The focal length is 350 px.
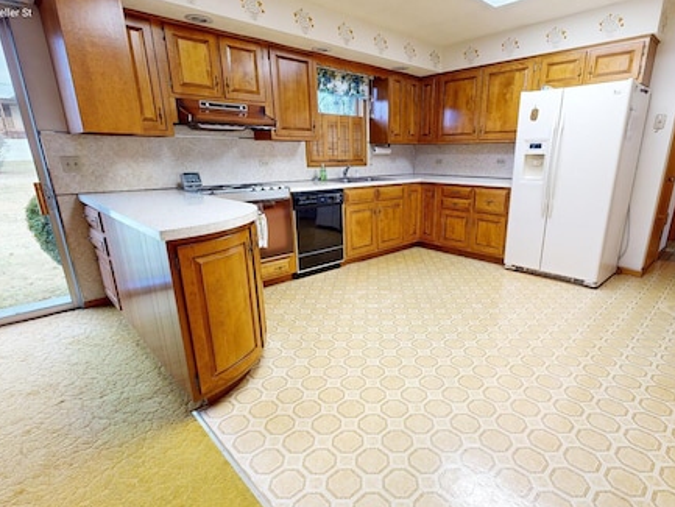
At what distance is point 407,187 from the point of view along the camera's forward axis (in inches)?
170

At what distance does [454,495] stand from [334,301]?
1.90 meters

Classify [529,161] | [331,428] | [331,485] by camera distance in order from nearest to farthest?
[331,485]
[331,428]
[529,161]

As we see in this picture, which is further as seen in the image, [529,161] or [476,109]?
[476,109]

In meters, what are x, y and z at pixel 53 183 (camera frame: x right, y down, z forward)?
(-2.08, -0.53, 2.91)

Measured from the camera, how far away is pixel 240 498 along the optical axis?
1392mm

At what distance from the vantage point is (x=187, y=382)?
182cm

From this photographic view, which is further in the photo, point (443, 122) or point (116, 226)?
point (443, 122)

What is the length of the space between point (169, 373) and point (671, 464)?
8.20 feet

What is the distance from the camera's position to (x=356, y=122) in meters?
4.39

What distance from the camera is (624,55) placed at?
2.84 m

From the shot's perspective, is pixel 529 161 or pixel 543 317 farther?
pixel 529 161

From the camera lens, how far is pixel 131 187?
10.4ft

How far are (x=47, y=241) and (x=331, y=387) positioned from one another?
8.64 ft

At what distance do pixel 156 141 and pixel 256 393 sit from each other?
7.84 ft

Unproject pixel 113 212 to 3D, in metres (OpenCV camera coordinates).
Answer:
(-1.22, -0.23, 2.11)

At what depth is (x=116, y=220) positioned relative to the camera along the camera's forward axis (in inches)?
88.3

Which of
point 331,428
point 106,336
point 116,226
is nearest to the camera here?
point 331,428

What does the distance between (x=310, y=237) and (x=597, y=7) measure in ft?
11.1

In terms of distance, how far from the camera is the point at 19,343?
269cm

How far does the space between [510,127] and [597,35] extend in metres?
1.09

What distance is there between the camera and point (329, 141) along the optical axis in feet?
13.8

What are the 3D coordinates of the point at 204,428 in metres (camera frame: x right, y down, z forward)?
(-0.61, 0.82, 1.77)
